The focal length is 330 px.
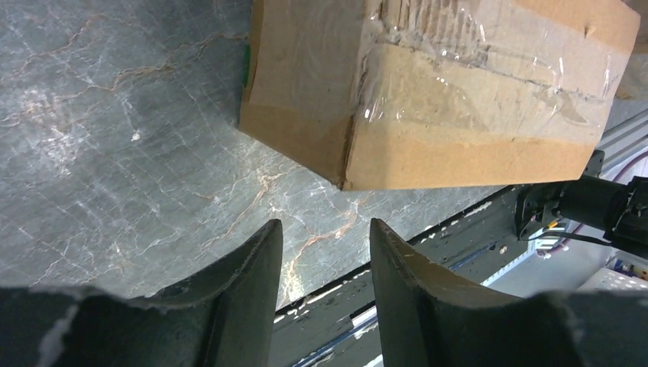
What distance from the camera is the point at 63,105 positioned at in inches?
6.20

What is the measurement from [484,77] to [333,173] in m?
0.069

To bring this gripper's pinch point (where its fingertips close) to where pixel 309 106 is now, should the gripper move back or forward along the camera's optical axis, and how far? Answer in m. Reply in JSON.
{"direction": "back", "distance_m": 0.026}

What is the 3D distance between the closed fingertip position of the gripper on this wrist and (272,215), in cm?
9.5

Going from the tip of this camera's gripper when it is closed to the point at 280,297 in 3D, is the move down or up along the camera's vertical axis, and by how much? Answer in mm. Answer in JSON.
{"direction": "down", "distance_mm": 71}

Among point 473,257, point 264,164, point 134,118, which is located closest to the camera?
point 134,118

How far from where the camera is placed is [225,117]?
0.651ft

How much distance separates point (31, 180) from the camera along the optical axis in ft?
0.525

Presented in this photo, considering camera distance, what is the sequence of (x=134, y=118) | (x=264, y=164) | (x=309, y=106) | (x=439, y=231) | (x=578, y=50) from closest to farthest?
(x=309, y=106)
(x=578, y=50)
(x=134, y=118)
(x=264, y=164)
(x=439, y=231)

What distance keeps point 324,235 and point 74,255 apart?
0.161m

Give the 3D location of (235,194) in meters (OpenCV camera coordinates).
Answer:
(-0.061, 0.007, 0.217)

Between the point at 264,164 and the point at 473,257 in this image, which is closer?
the point at 264,164

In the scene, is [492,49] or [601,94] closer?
[492,49]

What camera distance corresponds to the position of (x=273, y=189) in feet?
0.755

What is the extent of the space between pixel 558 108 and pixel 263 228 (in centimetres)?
14.9

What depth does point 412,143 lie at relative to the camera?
0.380ft

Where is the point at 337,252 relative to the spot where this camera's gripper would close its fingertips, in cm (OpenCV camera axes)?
(0.9, 3.9, 13.0)

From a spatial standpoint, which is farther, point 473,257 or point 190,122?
point 473,257

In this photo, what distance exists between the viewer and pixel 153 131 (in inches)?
7.11

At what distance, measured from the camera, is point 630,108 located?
0.503 metres

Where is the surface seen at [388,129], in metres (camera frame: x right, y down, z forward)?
(0.019, -0.018, 0.108)

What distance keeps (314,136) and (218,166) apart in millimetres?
106

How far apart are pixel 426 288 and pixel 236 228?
17.3 centimetres

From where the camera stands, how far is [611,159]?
51.9 centimetres

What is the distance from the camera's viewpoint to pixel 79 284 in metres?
0.184

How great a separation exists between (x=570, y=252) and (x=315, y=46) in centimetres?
61.4

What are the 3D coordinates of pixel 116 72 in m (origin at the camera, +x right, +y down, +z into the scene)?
(-0.107, -0.056, 0.164)
